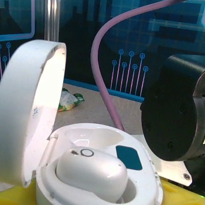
**Along the viewing direction, how far away is the spot at (x=68, y=47) in millimetres? Digits only.**
838

**How far from the camera would you say the raised lid at pixel (x=27, y=116) is in millimetres? Digits only.**
52

**Guess how far the spot at (x=144, y=70) is from the lens. In millimetres, please. Digits only.**
748

